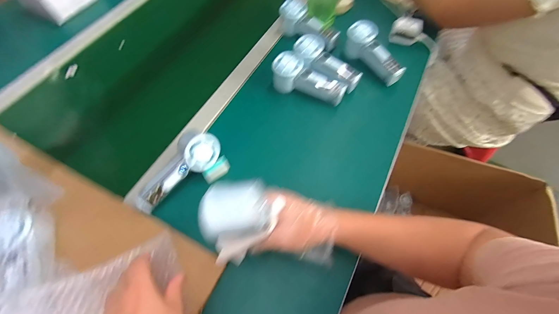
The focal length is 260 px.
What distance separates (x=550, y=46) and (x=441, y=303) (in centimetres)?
66.5

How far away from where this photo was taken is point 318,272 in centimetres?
38.7

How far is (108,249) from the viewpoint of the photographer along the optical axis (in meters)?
0.432

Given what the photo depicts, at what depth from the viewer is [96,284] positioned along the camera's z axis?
364 millimetres

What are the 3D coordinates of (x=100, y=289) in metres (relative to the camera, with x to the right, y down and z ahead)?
(-0.252, 0.187, 0.363)

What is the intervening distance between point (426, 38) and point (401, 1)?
161 millimetres

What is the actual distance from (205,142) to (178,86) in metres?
1.172

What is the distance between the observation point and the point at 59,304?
0.330 metres

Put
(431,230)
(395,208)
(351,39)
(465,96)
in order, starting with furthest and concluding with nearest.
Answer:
(395,208), (465,96), (351,39), (431,230)

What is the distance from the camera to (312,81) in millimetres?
514

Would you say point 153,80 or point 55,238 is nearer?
point 55,238

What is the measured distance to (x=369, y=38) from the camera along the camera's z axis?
552mm

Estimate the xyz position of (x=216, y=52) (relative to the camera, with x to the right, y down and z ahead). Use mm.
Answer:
(-337, -560, 1390)

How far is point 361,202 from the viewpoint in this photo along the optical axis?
606 millimetres

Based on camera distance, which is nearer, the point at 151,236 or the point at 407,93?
the point at 151,236

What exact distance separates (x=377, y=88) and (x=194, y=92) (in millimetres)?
1164

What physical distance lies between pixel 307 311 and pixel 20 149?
59.9cm

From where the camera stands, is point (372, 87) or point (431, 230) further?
point (372, 87)

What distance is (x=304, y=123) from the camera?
59.9 cm

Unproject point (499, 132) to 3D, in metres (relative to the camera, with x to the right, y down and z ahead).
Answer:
(0.628, -0.070, 0.736)

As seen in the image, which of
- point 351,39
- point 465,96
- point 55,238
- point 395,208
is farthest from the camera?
point 395,208

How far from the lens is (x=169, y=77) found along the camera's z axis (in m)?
1.414

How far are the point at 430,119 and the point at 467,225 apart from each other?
526mm
